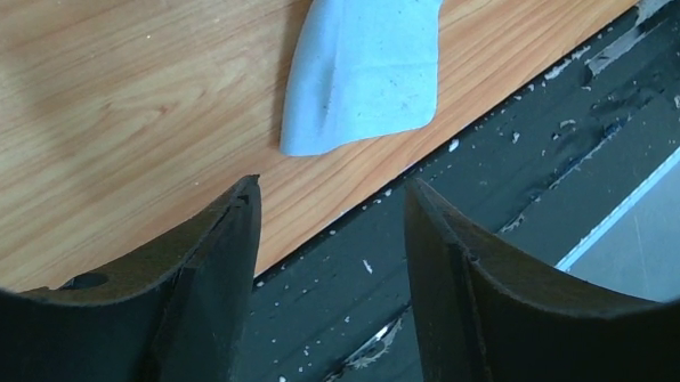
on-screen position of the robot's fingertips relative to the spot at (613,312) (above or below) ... above
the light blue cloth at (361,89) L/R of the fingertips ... right
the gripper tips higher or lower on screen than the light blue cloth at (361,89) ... lower
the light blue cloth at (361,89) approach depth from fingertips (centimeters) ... 6.3
